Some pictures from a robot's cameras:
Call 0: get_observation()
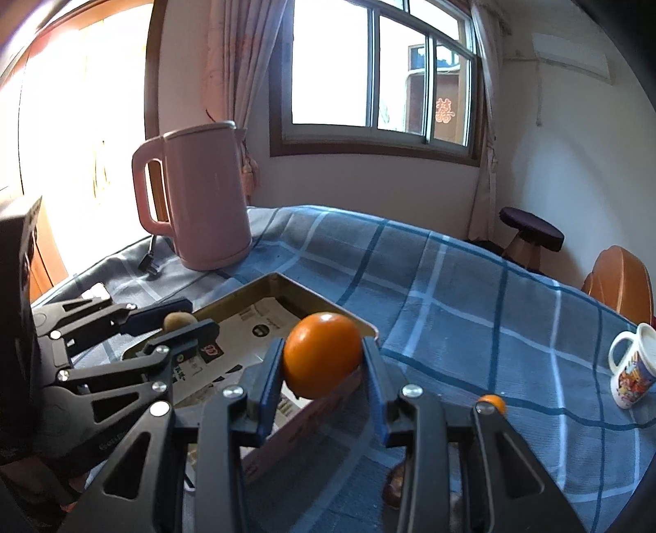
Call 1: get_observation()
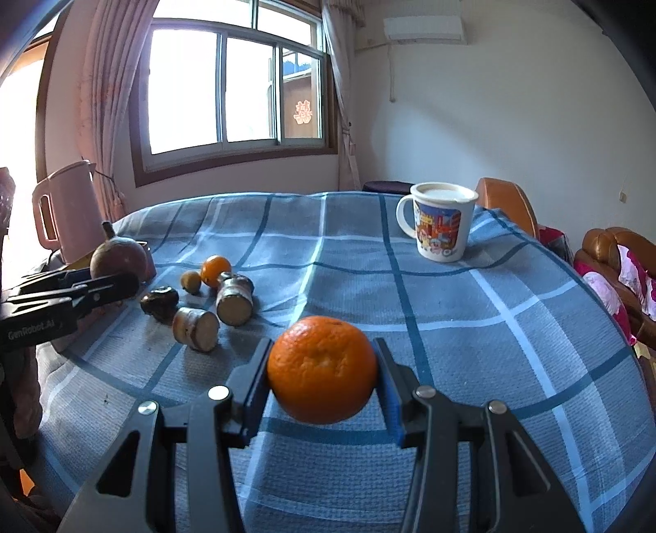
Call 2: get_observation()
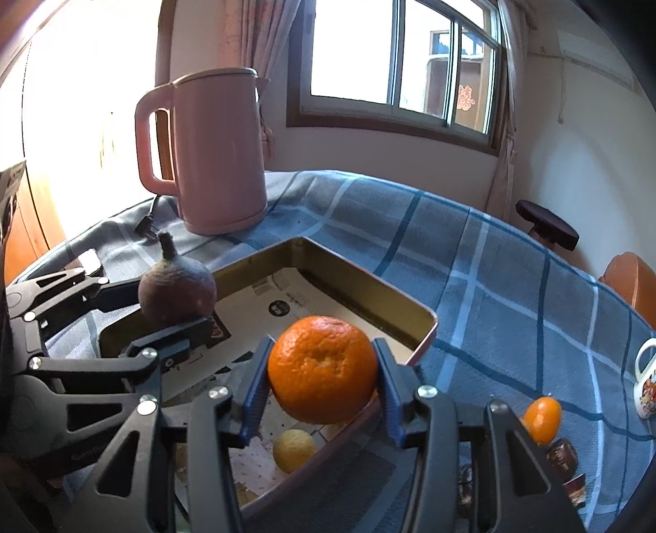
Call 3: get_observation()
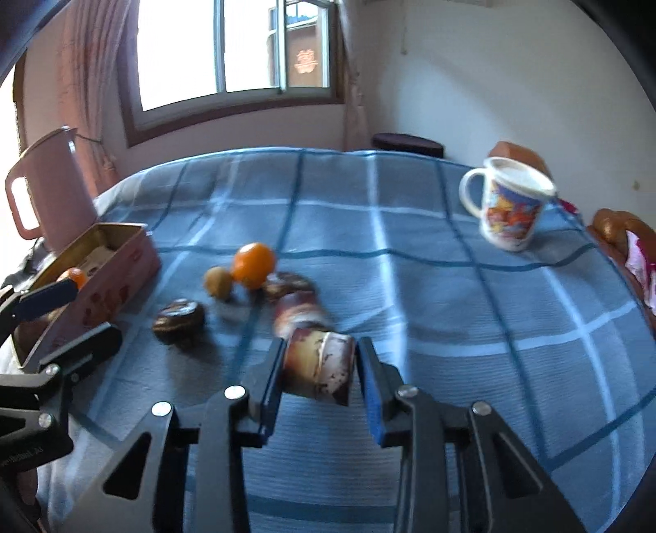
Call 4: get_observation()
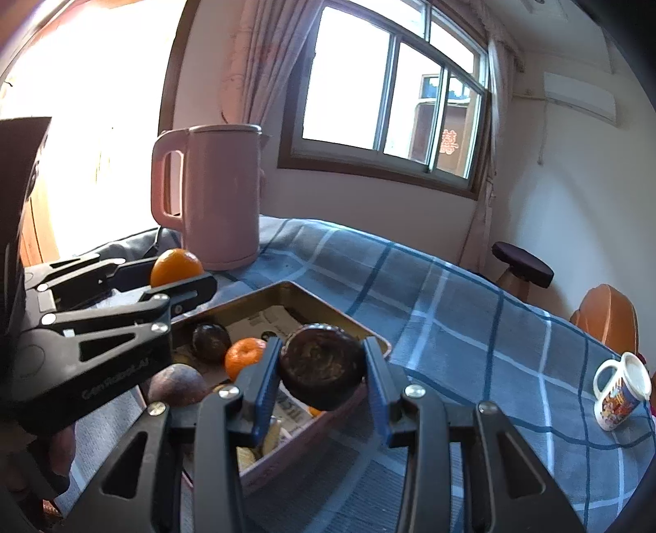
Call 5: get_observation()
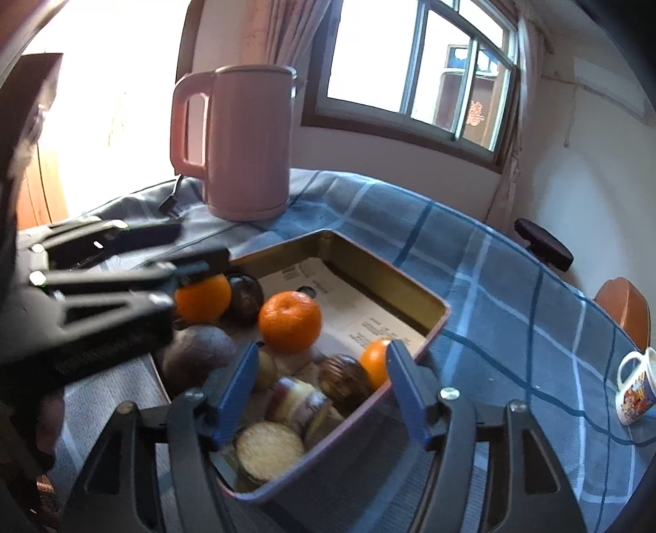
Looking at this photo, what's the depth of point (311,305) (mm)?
179 mm

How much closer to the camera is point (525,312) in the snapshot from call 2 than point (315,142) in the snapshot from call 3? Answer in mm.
1638 mm

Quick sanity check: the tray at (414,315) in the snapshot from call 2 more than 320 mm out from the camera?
No

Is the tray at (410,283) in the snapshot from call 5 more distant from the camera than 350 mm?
No

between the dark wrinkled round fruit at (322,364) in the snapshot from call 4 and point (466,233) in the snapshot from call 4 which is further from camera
Point (466,233) in the snapshot from call 4

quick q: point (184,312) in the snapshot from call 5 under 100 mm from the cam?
No

